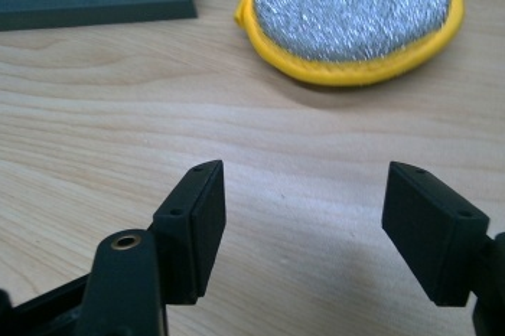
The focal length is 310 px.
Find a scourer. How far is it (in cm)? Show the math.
Pixel: (338, 42)
Edge pixels: (253, 43), (446, 43)
Apparent span = 446 - 253 = 193 px
Physical span ≈ 9.5 cm
Depth = focal length × physical span / apparent span = 310 × 9.5 / 193 = 15.3 cm
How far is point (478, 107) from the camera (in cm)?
15.6
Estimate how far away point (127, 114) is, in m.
0.167
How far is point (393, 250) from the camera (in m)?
0.127
